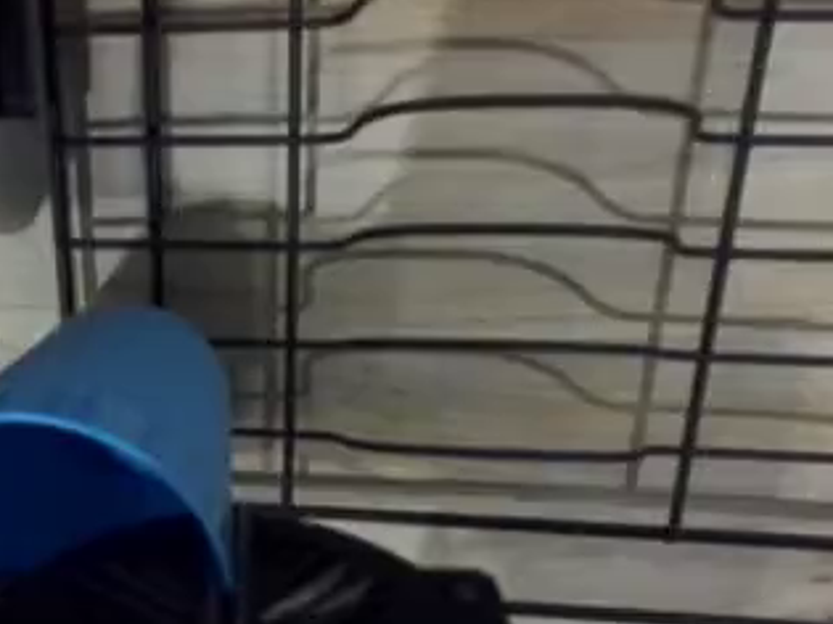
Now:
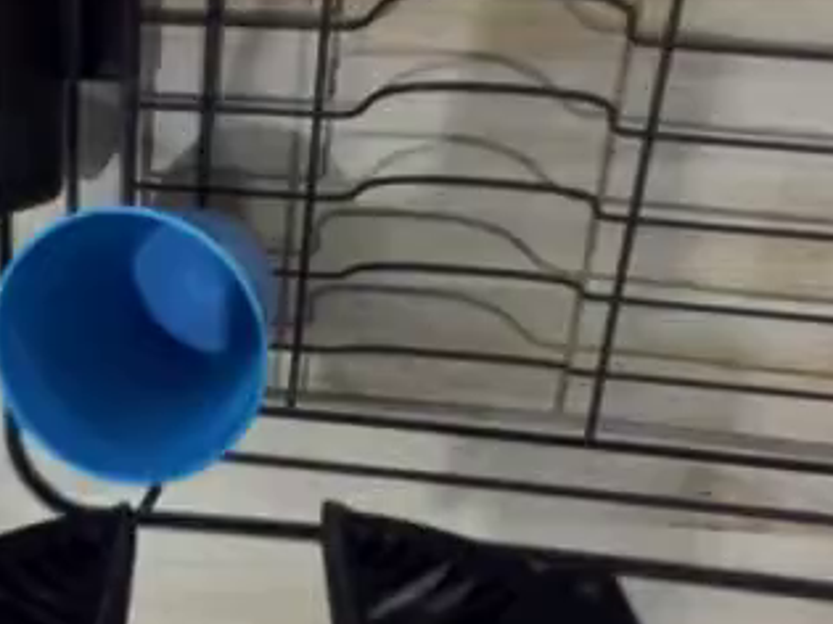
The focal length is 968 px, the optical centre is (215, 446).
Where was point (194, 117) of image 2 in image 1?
[137, 152]
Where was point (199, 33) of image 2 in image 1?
[136, 42]
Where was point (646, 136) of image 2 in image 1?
[739, 141]
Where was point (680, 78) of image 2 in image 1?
[785, 55]
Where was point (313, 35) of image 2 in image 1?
[282, 35]
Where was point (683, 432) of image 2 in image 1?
[794, 507]
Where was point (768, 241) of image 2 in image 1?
out of view
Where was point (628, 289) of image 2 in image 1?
[719, 339]
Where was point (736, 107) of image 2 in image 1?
out of view
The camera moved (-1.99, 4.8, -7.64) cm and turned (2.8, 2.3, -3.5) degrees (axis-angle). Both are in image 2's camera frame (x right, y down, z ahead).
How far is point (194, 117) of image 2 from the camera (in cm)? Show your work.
Match in image 1: (137, 152)
Lens distortion: small
Corrected for the turn = (137, 152) rotated by (-2.8, -2.3, 3.5) degrees = (116, 197)
Shift in y = 197 - 117 = 80 px
Pixels from centre = 197 - 446 = -249 px
Depth = (focal length * move down - pixels from centre * move ahead) / shift = (968 * 4.8 - (-249) * (-7.64)) / 80 = (4646.4 - 1902.36) / 80 = 2744.04 / 80 = 34.3 cm
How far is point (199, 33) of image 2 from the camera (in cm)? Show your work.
Match in image 1: (136, 42)
Lens distortion: small
Corrected for the turn = (136, 42) rotated by (-2.8, -2.3, 3.5) degrees = (122, 90)
Shift in x = 122 - 199 = -77 px
Pixels from centre = 122 - 215 = -93 px
Depth = (focal length * move right - pixels from centre * move ahead) / shift = (968 * (-1.99) - (-93) * (-7.64)) / (-77) = (-1926.32 - 710.52) / (-77) = -2636.84 / (-77) = 34.2 cm
